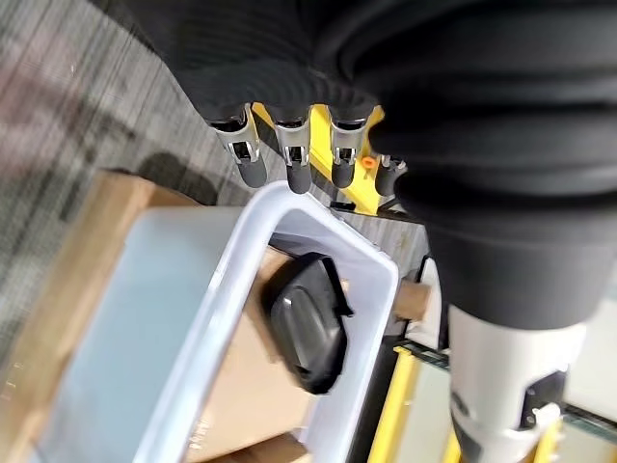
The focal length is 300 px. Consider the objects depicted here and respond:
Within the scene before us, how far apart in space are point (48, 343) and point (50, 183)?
0.25m

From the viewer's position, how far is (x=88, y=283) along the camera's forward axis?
0.41 metres

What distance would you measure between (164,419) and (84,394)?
0.693 ft

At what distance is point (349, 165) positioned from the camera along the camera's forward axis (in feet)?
0.56

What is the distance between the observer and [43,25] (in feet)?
1.45

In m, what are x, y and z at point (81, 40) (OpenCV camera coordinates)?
(-0.375, -0.334, 0.481)

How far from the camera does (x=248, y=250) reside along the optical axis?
24.1 cm

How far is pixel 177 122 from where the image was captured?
0.63m

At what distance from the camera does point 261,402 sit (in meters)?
0.44

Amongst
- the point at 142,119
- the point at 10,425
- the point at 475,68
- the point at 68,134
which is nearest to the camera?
the point at 475,68

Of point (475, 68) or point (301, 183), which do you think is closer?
point (475, 68)

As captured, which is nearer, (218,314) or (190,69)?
(190,69)

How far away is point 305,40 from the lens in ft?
0.20

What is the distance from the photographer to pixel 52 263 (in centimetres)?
50.4

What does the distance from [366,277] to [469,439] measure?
1.494ft

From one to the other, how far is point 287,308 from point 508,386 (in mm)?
338

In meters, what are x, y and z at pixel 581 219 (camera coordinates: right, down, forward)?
(0.041, -0.005, 0.046)

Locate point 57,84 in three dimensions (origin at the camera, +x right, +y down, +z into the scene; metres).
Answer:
(-0.402, -0.257, 0.468)

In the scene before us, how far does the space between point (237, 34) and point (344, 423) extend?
1.852 ft

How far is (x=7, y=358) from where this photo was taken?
47.6 centimetres

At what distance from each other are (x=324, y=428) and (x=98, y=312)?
0.40 metres

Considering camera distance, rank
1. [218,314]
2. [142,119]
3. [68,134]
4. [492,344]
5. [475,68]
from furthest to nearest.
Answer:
[142,119], [68,134], [218,314], [492,344], [475,68]
